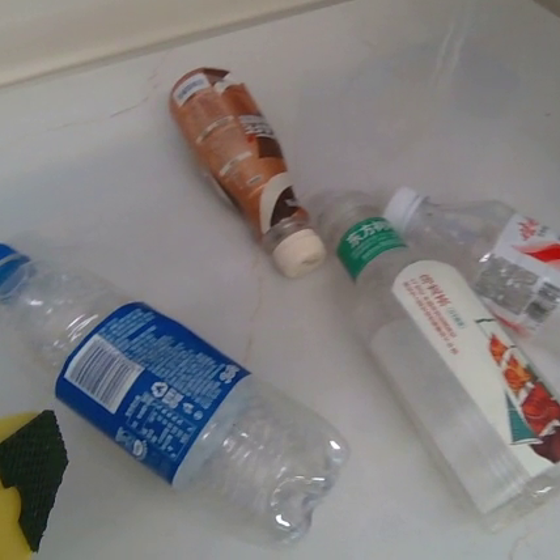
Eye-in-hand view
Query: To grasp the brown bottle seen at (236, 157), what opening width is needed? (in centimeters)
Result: 5.0 centimeters
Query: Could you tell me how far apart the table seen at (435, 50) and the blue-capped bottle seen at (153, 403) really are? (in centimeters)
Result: 44.7 centimeters
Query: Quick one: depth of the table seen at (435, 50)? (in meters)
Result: 0.526 meters
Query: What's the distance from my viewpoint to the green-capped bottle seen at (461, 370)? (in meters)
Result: 0.246 meters
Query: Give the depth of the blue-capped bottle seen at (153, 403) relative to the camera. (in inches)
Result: 9.3 inches
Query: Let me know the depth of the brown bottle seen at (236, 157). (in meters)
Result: 0.341 meters
